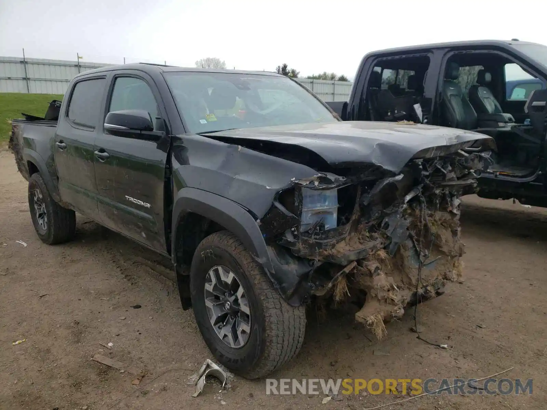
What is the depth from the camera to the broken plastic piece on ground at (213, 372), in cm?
268.6
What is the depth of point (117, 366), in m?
2.916
